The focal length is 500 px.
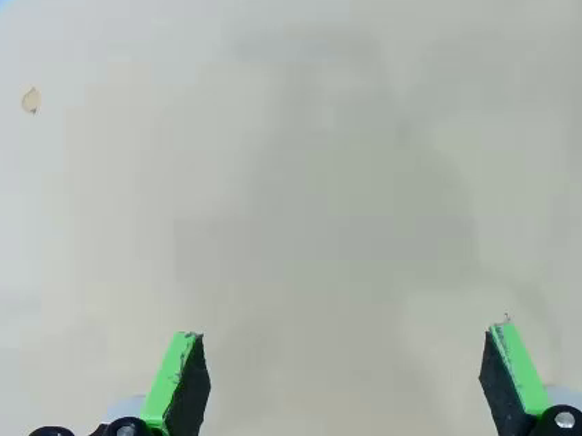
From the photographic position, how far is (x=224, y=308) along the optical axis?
26.7 centimetres

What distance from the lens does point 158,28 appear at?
0.292 meters

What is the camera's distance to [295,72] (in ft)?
0.886

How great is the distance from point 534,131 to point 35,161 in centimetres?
30.7

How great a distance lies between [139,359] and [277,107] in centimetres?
16.4

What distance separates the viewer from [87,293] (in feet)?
0.938

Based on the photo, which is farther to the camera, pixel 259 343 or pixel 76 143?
pixel 76 143

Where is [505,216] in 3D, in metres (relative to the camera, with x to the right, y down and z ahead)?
(0.110, 0.000, 0.239)

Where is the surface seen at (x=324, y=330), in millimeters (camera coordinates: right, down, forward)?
(16, 59, 254)

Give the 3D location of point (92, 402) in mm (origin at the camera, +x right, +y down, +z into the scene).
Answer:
(-125, 113, 280)

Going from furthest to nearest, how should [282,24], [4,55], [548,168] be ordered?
[4,55] > [282,24] > [548,168]

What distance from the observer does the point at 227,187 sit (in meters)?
0.272

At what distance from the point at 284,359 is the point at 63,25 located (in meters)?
0.267

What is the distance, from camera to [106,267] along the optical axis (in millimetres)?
284

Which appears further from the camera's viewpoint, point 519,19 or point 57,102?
point 57,102

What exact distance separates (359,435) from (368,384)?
29 millimetres

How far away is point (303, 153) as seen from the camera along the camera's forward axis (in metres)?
0.265

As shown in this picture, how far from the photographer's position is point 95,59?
0.986 ft

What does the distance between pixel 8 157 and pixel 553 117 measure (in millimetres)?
346

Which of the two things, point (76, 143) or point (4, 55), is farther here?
point (4, 55)

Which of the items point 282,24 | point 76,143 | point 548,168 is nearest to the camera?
point 548,168

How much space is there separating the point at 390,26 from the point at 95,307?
0.237m

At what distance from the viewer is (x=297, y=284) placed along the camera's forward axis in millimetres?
259
